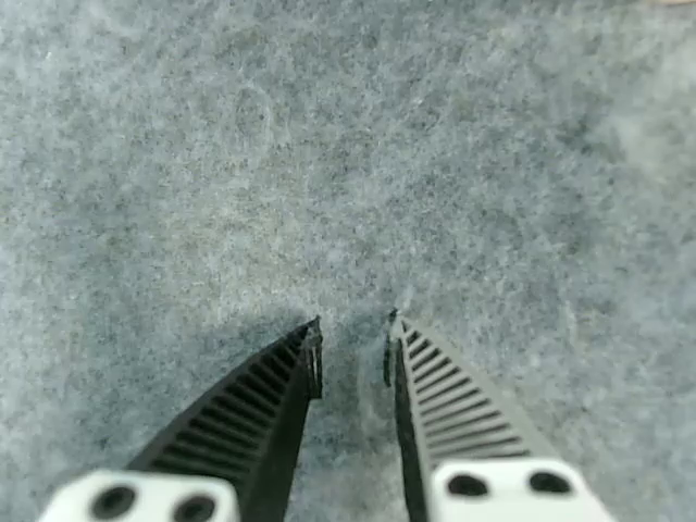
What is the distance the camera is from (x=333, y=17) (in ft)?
0.41

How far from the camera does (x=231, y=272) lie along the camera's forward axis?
132 mm

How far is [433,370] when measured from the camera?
96 mm

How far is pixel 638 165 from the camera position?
10.9 centimetres

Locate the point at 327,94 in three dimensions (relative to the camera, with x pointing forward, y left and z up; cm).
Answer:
(12.6, 0.5, 4.3)

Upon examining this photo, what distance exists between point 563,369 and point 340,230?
6.2 centimetres

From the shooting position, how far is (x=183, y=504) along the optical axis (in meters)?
0.07

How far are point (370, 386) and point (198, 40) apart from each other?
10.4cm

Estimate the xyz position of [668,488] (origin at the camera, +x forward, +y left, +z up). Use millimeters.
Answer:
(106, -70, -50)

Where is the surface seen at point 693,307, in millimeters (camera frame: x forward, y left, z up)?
(106, -74, -10)

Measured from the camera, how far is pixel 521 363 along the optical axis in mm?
114

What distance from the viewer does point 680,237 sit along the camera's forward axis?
107mm

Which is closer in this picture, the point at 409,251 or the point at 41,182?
the point at 409,251

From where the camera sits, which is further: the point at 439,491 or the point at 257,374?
the point at 257,374

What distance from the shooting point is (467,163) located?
118 millimetres

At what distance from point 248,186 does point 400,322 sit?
0.05 metres

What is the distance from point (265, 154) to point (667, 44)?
0.10m

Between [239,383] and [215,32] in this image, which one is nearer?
[239,383]

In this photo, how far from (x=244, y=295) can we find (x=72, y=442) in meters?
0.07

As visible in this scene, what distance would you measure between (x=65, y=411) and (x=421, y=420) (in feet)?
0.38

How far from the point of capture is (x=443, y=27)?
0.393 feet

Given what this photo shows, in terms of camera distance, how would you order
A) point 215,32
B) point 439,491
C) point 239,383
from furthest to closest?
point 215,32 > point 239,383 > point 439,491

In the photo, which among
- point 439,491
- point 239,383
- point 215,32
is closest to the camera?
point 439,491
